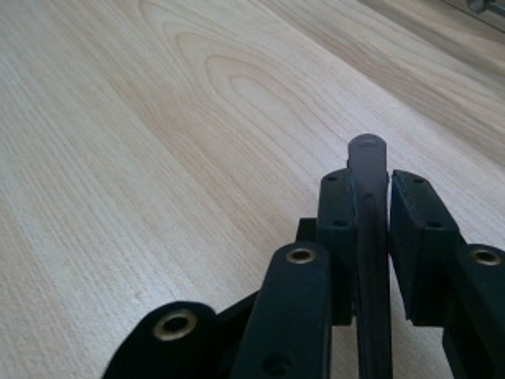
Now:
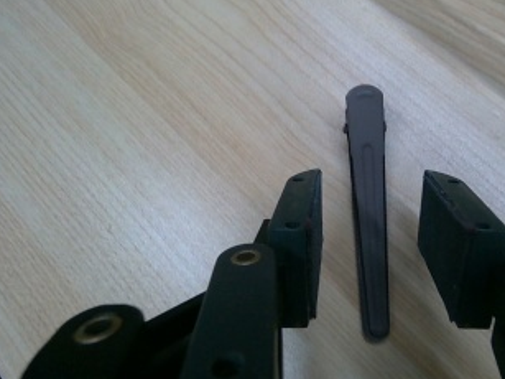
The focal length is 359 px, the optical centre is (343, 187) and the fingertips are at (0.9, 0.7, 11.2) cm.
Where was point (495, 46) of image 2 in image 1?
out of view
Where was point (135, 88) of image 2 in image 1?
[182, 162]
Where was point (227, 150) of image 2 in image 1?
[264, 223]
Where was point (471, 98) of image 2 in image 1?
[494, 186]
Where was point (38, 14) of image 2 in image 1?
[103, 96]
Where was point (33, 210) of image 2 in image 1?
[64, 271]
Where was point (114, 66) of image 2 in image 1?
[165, 142]
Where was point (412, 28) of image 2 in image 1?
[437, 125]
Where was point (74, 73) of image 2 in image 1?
[127, 146]
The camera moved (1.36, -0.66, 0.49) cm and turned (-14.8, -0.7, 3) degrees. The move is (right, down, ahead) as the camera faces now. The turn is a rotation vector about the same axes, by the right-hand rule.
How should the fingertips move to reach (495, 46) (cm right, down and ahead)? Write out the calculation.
In image 1: out of view, so can't triangulate
Estimated depth ≈ 13.4 cm
Right of the camera = (x - centre x) · depth / focal length = (495 - 343) · 13.4 / 359 = 5.7 cm
Down from the camera = (y - centre y) · depth / focal length = (46 - 187) · 13.4 / 359 = -5.3 cm
From the fingertips = (right, down, depth) - fingertips = (5.7, -5.3, 13.4) - (0.9, 0.7, 11.2) = (4.8, -6.0, 2.2) cm
Is that point where the fingertips would close? no
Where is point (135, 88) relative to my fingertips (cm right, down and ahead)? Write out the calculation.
In image 1: (182, 162)
Lens distortion: small
Corrected for the turn = (182, 162) rotated by (14.8, 0.7, -3) degrees = (176, 74)
Parallax in x = 176 - 135 = 41 px
Pixels from centre = 176 - 343 = -167 px
Depth = (focal length · move right - pixels from centre · move ahead) / parallax = (359 · 1.36 - (-167) · 0.49) / 41 = (488.24 - (-81.83)) / 41 = 570.07 / 41 = 13.9 cm
Right of the camera = (x - centre x) · depth / focal length = (135 - 343) · 13.9 / 359 = -8.1 cm
Down from the camera = (y - centre y) · depth / focal length = (88 - 187) · 13.9 / 359 = -3.8 cm
From the fingertips = (right, down, depth) - fingertips = (-8.1, -3.8, 13.9) - (0.9, 0.7, 11.2) = (-9.0, -4.5, 2.7) cm
Is that point where the fingertips would close? no
